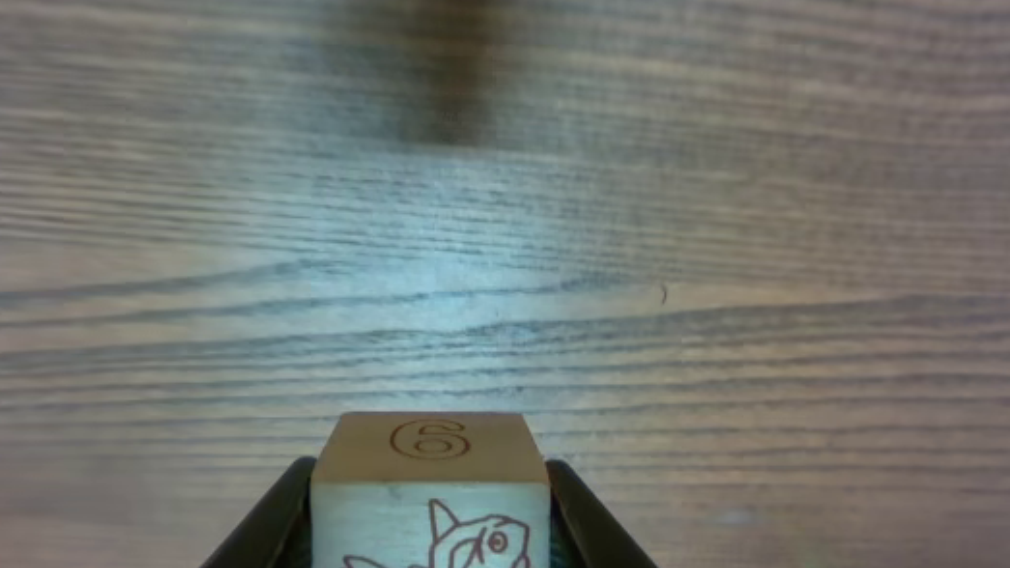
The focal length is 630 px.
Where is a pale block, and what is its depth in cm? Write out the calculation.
Pixel: (427, 482)
Edges: (311, 514), (549, 514)
Size in pixels = 549 - 311 = 238 px
Physical size ~ 3.0 cm
Depth = focal length * physical size / size in pixels = 630 * 3.0 / 238 = 7.9 cm
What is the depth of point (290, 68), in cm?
13.4
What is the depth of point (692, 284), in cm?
16.0
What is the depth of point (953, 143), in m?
0.137
